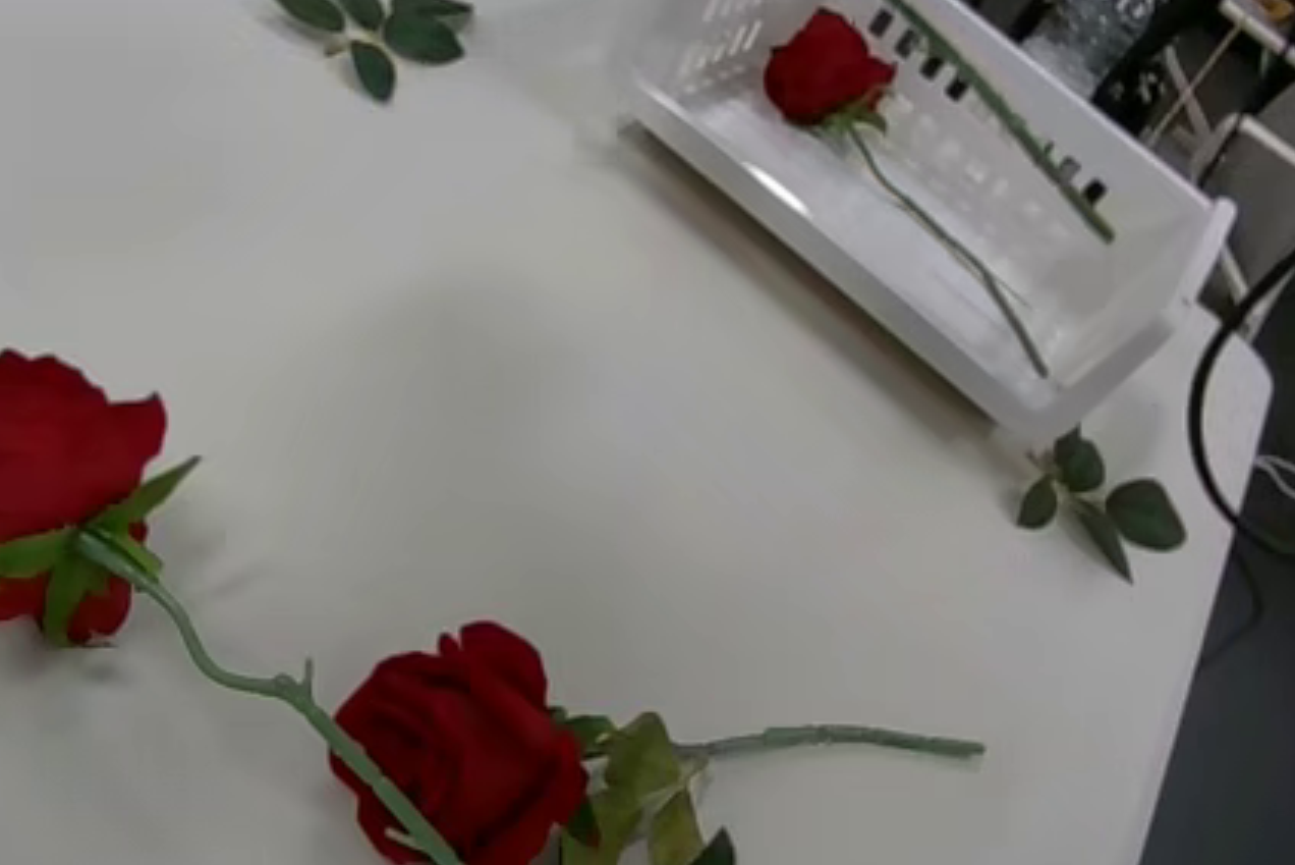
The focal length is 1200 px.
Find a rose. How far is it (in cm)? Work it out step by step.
Pixel: (826, 68)
Endpoints: (790, 43), (852, 105)
Span in pixels = sqrt((852 - 790)^2 + (105 - 43)^2) = 88 px
Physical span: about 6.1 cm
Distance from the camera = focal length * physical span / span in pixels = 1200 * 6.1 / 88 = 83.2 cm
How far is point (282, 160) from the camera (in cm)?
60.2
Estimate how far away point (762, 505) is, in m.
0.600
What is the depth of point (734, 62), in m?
0.861
